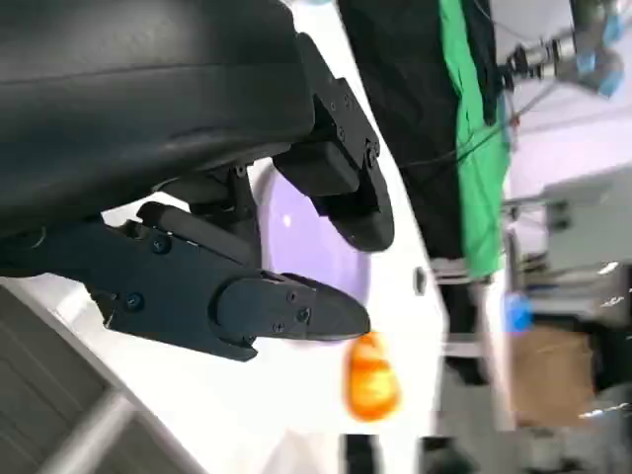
<question>What's the range from the camera to point (x=396, y=362)?</question>
<answer>577 millimetres</answer>
<question>Is a lavender plate in the frame?</question>
<answer>Yes</answer>
